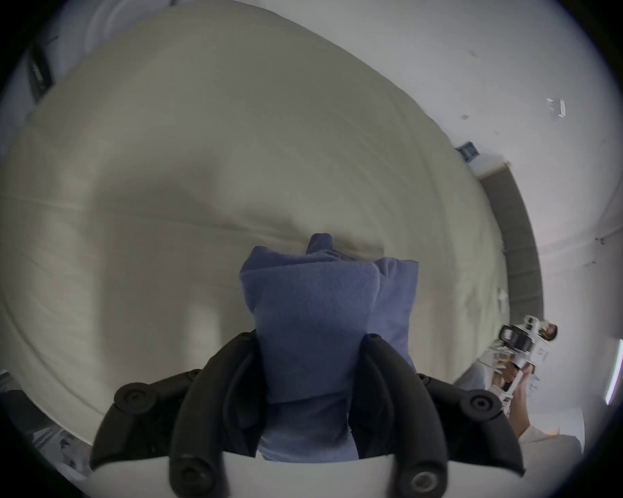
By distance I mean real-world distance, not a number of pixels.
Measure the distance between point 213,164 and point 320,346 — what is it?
194 mm

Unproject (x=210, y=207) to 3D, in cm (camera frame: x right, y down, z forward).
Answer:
(-9.6, -4.0, 16.6)

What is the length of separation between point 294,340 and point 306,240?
0.134 meters

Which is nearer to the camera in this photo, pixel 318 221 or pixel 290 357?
pixel 290 357

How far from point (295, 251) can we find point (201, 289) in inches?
3.91

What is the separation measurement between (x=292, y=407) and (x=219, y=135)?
0.834 feet

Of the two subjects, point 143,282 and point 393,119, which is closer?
point 143,282

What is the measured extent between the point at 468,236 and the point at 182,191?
0.729m

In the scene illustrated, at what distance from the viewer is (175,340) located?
12.5cm

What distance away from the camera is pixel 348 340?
0.286ft

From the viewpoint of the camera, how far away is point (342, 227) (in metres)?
0.237

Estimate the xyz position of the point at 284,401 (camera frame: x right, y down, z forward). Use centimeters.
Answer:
(-1.4, 7.8, 7.9)

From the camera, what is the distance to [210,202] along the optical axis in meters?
0.167

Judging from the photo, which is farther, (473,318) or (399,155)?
(473,318)

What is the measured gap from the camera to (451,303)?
13.76 inches

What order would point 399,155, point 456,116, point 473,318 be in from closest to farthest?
1. point 399,155
2. point 473,318
3. point 456,116

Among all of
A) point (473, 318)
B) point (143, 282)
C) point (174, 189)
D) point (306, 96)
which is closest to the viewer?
point (143, 282)

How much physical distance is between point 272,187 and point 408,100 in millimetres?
909

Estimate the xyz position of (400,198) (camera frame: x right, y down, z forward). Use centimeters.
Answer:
(16.1, -9.2, 32.1)

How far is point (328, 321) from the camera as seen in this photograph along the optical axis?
0.283ft

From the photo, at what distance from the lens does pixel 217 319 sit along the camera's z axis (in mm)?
150

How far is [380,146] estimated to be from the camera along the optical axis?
33.8 centimetres

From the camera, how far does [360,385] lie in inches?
3.13
